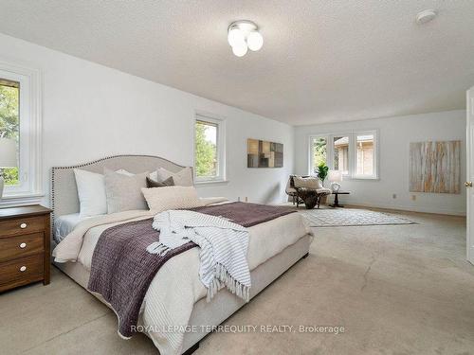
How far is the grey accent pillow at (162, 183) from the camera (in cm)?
283.1
